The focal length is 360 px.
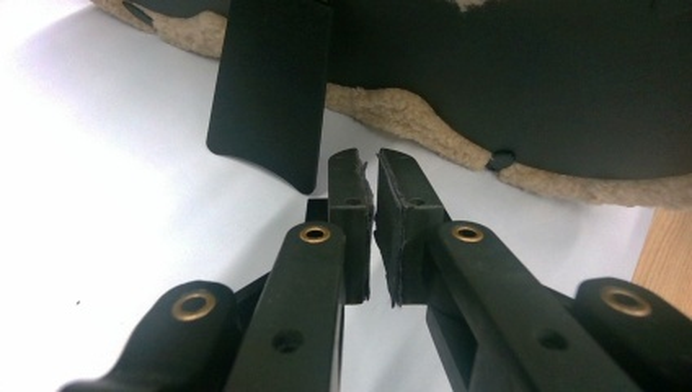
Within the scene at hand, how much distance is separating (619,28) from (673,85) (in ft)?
0.085

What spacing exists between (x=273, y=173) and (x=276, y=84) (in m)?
0.037

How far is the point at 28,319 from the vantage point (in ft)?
0.378

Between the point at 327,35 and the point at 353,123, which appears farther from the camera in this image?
the point at 353,123

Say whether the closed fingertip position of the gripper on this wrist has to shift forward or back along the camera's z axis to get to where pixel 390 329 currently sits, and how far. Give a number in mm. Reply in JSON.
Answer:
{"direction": "forward", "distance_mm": 19}

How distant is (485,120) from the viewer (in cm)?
14.4

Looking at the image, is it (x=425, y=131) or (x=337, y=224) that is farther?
(x=425, y=131)

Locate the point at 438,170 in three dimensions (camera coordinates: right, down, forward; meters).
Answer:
(0.042, -0.012, 0.162)

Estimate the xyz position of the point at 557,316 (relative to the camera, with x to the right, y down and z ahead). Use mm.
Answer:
(33, 19, 55)

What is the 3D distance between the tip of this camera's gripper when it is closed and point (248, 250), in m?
0.056

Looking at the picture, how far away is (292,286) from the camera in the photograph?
6.4cm

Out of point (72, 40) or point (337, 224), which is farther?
point (72, 40)

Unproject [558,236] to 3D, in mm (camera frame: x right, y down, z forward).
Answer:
(92, 17, 153)

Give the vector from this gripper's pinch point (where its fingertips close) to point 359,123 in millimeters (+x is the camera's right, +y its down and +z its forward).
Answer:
(2, -30, 63)

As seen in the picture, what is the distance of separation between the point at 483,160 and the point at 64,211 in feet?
0.568

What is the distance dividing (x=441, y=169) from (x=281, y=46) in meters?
0.087

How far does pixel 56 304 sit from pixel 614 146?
205 mm

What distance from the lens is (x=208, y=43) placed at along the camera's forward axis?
0.540 ft

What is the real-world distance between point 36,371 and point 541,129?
0.627ft

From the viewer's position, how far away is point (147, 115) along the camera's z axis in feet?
0.520

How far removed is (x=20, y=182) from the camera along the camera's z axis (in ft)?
0.449

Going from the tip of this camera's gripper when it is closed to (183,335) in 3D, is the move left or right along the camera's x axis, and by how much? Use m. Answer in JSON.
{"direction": "left", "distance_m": 0.030}

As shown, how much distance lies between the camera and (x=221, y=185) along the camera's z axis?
0.146 m

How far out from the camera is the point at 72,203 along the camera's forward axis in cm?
13.5

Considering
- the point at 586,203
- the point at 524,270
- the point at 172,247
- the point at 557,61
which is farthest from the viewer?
the point at 586,203

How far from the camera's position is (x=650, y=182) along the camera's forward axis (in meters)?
0.137

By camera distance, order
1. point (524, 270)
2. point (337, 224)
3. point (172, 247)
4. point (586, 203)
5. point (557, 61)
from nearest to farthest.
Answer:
point (524, 270)
point (337, 224)
point (557, 61)
point (172, 247)
point (586, 203)
